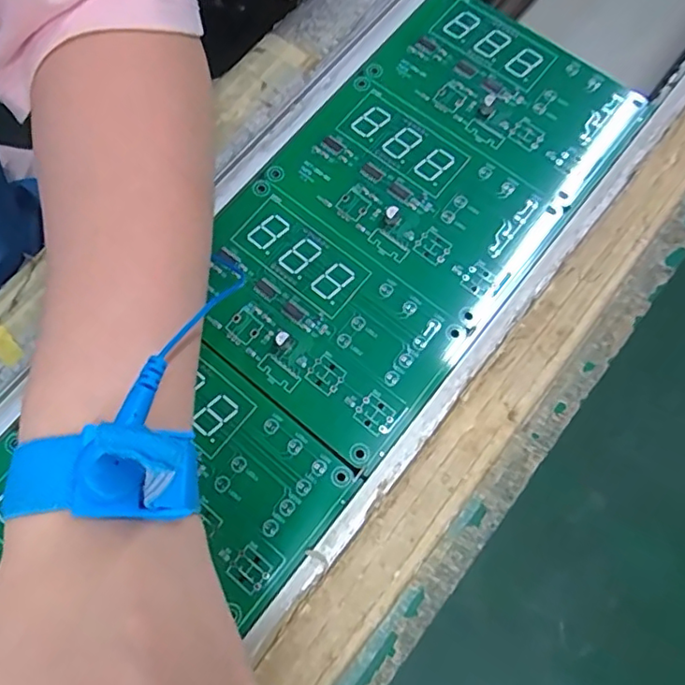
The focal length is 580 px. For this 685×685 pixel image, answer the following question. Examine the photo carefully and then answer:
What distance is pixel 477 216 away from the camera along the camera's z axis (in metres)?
0.27

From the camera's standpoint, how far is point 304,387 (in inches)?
9.80

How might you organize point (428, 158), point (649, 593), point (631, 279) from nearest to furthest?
point (649, 593) < point (631, 279) < point (428, 158)

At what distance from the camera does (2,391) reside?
0.23 metres

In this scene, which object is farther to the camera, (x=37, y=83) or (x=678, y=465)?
(x=678, y=465)

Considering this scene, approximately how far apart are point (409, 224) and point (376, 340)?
0.06 metres

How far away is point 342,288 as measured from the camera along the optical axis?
0.854 ft

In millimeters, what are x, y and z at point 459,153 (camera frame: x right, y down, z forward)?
(57, -93, 281)

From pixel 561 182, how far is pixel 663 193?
1.69 inches

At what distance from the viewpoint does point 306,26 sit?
28.7 cm

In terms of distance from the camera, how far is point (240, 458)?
23.9cm

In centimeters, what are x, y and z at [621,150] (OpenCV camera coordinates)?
(13.1, -9.1, 27.5)

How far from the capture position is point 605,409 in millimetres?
239

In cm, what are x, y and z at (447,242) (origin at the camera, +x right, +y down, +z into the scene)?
(4.8, -4.6, 26.7)

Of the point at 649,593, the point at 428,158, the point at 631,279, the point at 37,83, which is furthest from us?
the point at 428,158

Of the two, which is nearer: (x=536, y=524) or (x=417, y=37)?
(x=536, y=524)

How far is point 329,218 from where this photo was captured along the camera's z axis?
0.885 feet

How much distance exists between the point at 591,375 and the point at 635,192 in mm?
90

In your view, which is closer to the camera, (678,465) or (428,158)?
(678,465)

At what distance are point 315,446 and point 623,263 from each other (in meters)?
0.15

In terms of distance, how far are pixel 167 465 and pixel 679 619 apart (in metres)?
0.20

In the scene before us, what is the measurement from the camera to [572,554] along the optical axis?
0.23 meters

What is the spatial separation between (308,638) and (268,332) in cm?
12.1
